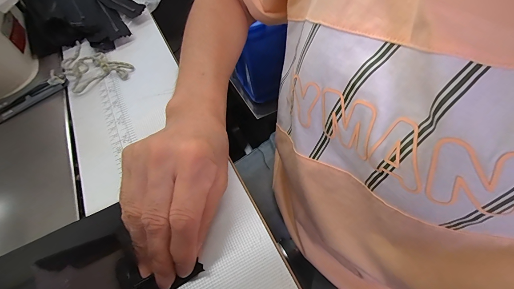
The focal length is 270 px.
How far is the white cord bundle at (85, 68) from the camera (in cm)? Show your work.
Edge pixels: (47, 81), (134, 68)
Physical size ≈ 10.0 cm
Size in the image = √((134 - 47)² + (81 - 68)²) = 88 px
Depth = focal length · physical size / size in the image = 270 · 10.0 / 88 = 30.7 cm
